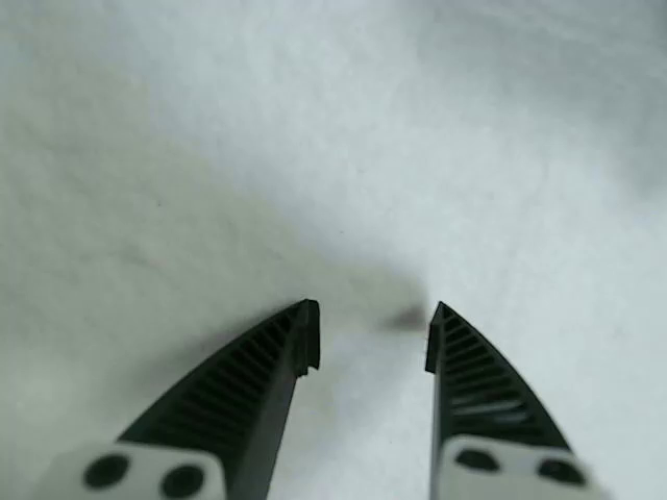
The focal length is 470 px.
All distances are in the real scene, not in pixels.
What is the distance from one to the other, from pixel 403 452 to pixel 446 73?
0.339 ft

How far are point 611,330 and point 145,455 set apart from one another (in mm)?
127

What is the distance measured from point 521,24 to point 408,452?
120 mm

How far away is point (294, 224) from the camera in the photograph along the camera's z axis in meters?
0.120

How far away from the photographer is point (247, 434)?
0.085 meters

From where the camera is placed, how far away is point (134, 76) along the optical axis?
11.1 cm

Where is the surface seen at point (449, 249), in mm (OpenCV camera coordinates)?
(29, 0, 128)

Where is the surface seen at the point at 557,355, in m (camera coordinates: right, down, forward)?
(0.061, 0.030, 0.136)

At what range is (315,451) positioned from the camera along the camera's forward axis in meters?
0.127

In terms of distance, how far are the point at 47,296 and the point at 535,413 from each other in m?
0.111

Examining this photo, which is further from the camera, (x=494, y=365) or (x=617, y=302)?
(x=617, y=302)

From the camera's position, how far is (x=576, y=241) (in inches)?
5.24

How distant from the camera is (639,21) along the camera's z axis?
5.09 inches

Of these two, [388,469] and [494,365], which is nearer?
[494,365]

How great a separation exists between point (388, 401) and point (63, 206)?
0.314 ft

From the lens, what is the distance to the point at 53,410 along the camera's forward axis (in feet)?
0.380

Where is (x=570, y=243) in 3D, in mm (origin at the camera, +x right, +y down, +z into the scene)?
(64, -2, 133)

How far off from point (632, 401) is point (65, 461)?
14.7 centimetres

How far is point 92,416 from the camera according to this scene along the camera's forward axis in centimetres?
11.7

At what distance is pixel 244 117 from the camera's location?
0.116m
